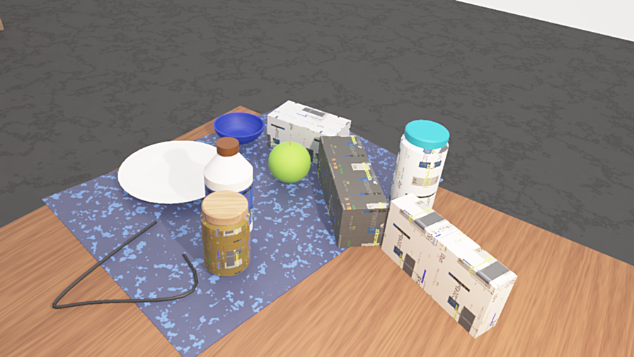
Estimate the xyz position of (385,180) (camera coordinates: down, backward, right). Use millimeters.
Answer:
(4, -862, 122)

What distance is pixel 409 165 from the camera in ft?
2.326

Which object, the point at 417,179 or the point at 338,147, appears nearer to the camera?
the point at 417,179

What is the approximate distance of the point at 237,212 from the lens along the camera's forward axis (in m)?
0.597

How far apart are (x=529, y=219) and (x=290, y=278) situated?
167.4 centimetres

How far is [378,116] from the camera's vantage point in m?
2.704

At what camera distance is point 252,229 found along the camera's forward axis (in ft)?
2.394

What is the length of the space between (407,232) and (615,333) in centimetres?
29.2

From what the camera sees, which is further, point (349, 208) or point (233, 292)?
point (349, 208)

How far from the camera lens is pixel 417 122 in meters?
0.723

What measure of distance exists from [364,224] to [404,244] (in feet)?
0.209

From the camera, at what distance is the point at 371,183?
2.382ft

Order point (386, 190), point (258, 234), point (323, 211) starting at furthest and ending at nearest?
point (386, 190), point (323, 211), point (258, 234)

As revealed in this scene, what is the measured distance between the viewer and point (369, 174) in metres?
0.744

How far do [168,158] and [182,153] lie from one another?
2.7cm

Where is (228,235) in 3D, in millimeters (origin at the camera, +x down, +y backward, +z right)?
(71, -602, -109)

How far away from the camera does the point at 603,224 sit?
2.053 m
